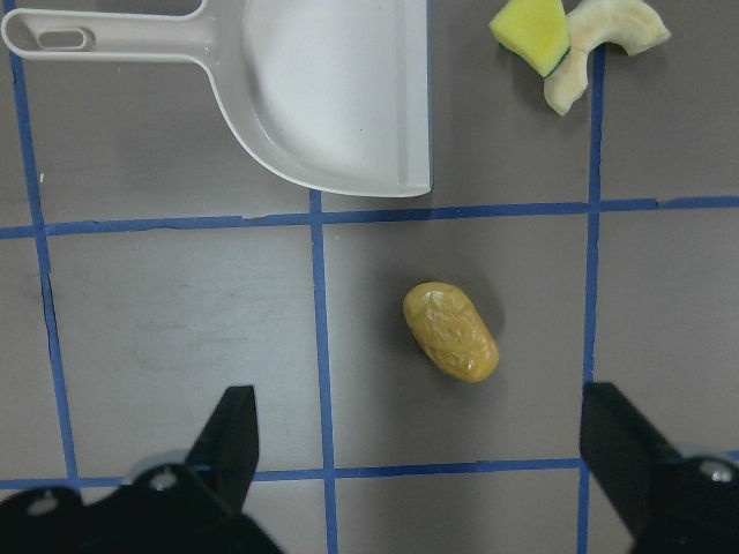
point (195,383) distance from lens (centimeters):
48
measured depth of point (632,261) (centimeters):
47
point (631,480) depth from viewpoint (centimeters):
11
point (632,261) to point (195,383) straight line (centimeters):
40
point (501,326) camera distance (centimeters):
47
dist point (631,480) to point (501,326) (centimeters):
37
